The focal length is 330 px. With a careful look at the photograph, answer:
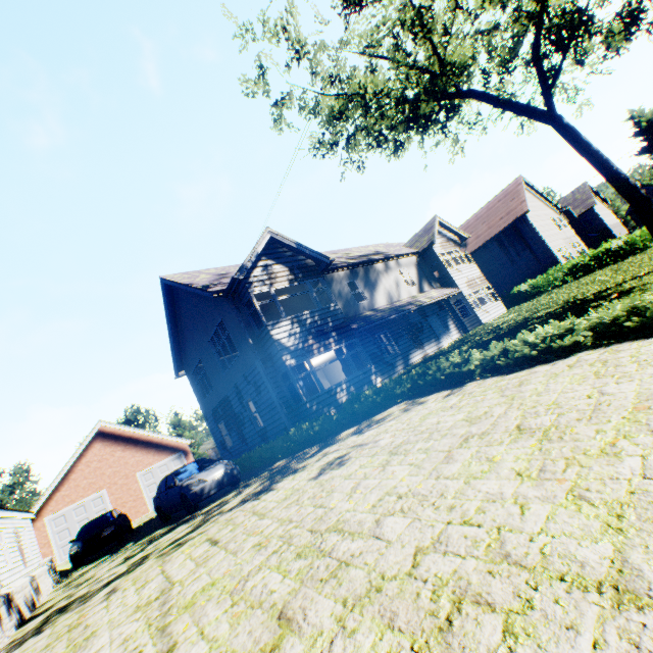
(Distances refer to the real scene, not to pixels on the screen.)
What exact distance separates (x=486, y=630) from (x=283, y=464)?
369 inches

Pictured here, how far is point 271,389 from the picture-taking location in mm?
13516

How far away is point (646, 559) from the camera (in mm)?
1898

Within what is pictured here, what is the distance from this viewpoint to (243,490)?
31.6 feet

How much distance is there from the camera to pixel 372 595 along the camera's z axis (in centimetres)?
262

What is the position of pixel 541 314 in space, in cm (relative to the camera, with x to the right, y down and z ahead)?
(836, -46, 1270)

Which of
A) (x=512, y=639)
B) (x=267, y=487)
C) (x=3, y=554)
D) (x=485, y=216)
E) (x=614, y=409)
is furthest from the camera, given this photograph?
(x=485, y=216)

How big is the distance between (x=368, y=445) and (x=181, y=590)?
157 inches

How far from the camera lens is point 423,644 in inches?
79.4

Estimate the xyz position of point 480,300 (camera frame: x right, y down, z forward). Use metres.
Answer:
(12.04, -2.04, 25.61)

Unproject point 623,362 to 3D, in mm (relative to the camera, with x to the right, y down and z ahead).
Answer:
(4512, 549, 4953)

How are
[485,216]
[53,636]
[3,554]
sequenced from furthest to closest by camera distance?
[485,216]
[3,554]
[53,636]

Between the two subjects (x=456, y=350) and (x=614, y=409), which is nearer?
(x=614, y=409)

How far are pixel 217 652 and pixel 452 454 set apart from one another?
132 inches

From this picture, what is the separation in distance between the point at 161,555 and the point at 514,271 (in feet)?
113

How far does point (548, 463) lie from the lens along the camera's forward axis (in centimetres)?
328

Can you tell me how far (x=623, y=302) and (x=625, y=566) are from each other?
234 inches

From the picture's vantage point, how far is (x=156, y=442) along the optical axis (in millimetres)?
26609

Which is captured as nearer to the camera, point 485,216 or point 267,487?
point 267,487

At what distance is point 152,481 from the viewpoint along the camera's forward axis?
25.4 meters

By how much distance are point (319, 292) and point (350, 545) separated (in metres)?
14.6

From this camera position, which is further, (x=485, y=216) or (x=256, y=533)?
(x=485, y=216)

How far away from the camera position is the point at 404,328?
19562 mm
